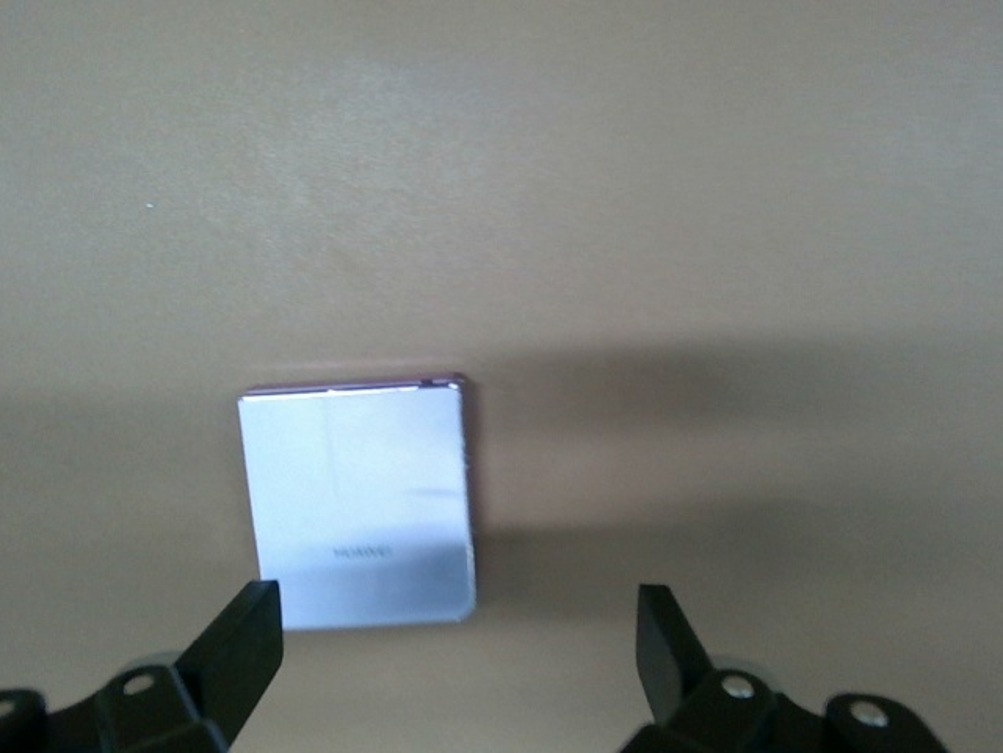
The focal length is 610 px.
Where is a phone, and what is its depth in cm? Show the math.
Location: (356, 466)
Opposite edges: (351, 385), (366, 624)
Apparent span = √((366 − 351)² + (624 − 385)²) = 239 px
Real span ≈ 8.5 cm
Depth = focal length × real span ÷ apparent span = 610 × 8.5 ÷ 239 = 21.7 cm
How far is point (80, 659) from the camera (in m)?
0.24
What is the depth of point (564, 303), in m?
0.21
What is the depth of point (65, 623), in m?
0.23
